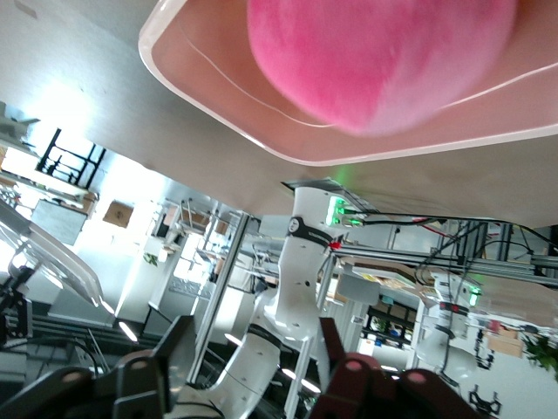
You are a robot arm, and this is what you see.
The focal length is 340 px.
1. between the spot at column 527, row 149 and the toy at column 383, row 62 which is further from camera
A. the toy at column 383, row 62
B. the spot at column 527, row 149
B
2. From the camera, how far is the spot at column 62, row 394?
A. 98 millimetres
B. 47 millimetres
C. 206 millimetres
A
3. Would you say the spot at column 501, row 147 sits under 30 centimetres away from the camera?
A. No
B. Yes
A
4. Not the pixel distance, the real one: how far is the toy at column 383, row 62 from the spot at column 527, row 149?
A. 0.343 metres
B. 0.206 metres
A
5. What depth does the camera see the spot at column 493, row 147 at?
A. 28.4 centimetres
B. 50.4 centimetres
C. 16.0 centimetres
B
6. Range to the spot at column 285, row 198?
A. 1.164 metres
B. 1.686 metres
A
